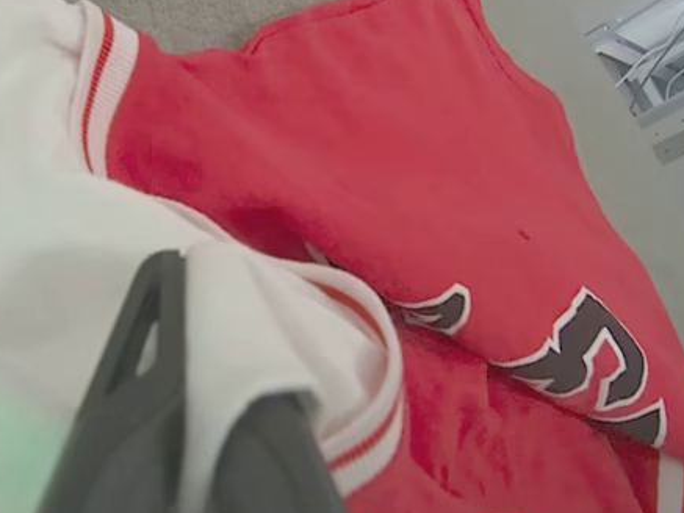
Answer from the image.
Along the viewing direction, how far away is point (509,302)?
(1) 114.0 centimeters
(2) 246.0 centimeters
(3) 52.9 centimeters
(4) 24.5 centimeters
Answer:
(4)
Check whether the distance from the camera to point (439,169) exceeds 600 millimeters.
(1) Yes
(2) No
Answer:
(2)
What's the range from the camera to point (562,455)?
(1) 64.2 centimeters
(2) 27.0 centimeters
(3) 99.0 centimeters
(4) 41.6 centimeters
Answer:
(2)
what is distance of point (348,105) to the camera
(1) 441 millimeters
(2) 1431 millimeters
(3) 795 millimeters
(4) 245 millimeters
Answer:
(4)
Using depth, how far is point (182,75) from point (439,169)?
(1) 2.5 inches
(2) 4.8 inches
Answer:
(2)
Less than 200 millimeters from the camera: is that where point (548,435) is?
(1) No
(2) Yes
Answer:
(1)
